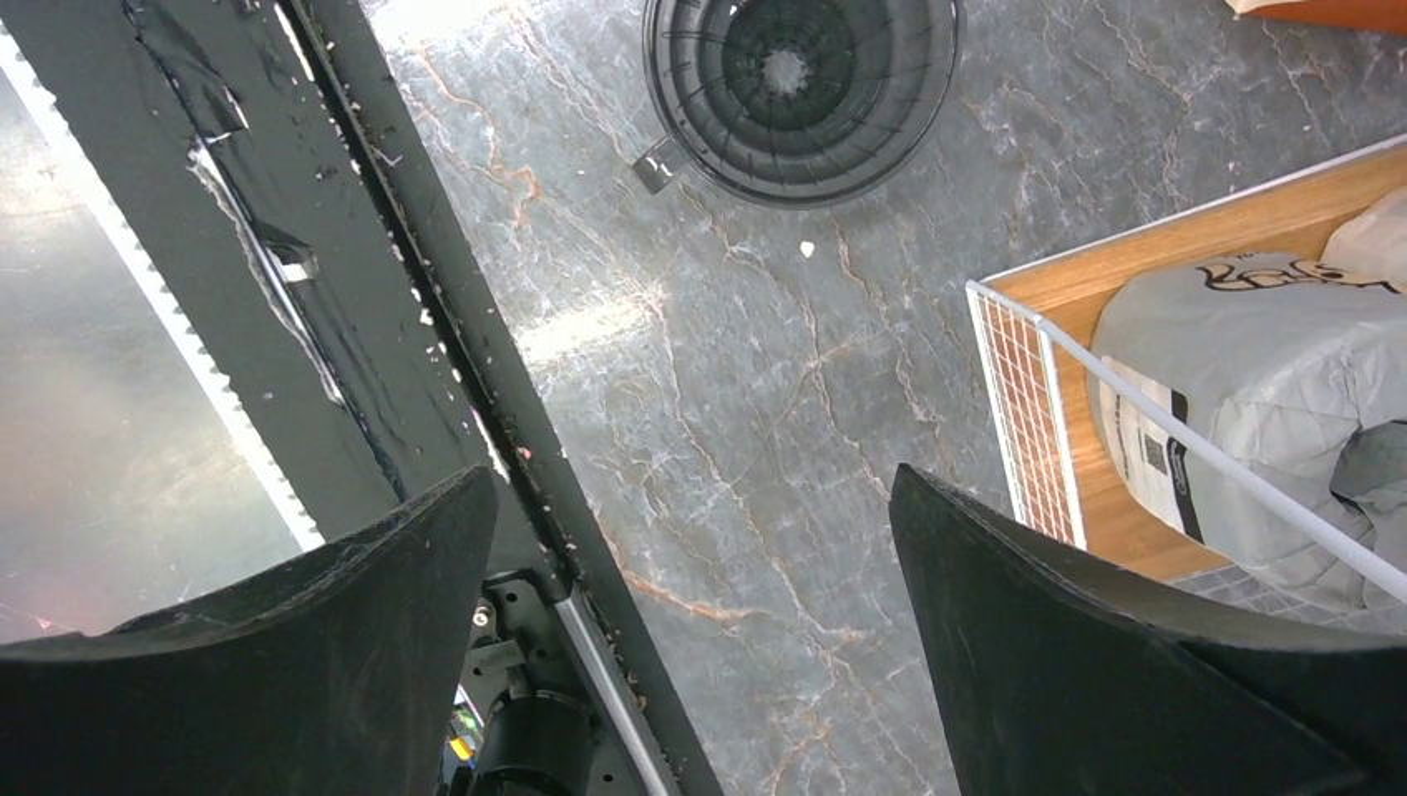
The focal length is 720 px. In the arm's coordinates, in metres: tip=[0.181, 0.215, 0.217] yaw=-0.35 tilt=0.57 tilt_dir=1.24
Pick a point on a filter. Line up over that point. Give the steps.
Filter: pixel (798, 83)
Going straight down, the gripper lands at: (700, 301)
Gap right in the image ≈ 0.042 m
Gap up in the image ≈ 0.095 m
Image right, in the arm's axes = (cos(yaw), sin(yaw)) = (cos(-0.35), sin(-0.35)) = (0.939, -0.343)
Image up, in the arm's axes = (-sin(yaw), cos(yaw)) = (0.343, 0.939)
Move = gap right × image right + gap up × image up = 0.042 × (0.939, -0.343) + 0.095 × (0.343, 0.939) = (0.072, 0.075) m
Target = tip + move = (0.181, 0.215) + (0.072, 0.075) = (0.253, 0.290) m
Distance to move = √(0.072² + 0.075²) = 0.104 m
Lined up to begin with (within 0.02 m)? 0.104 ≥ 0.02, so no
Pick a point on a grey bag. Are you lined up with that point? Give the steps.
Grey bag: pixel (1258, 339)
Going straight down, the gripper lands at: (700, 301)
Gap right in the image ≈ 0.192 m
Gap up in the image ≈ 0.006 m (as if seen from straight overhead; perspective puts the point's pixel below the landing spot)
Image right, in the arm's axes = (cos(yaw), sin(yaw)) = (cos(-0.35), sin(-0.35)) = (0.939, -0.343)
Image up, in the arm's axes = (-sin(yaw), cos(yaw)) = (0.343, 0.939)
Move = gap right × image right + gap up × image up = 0.192 × (0.939, -0.343) + 0.006 × (0.343, 0.939) = (0.182, -0.060) m
Target = tip + move = (0.181, 0.215) + (0.182, -0.060) = (0.363, 0.155) m
Distance to move = √(0.182² + (-0.060)²) = 0.192 m
Lined up (within 0.02 m)? 0.192 ≥ 0.02, so no
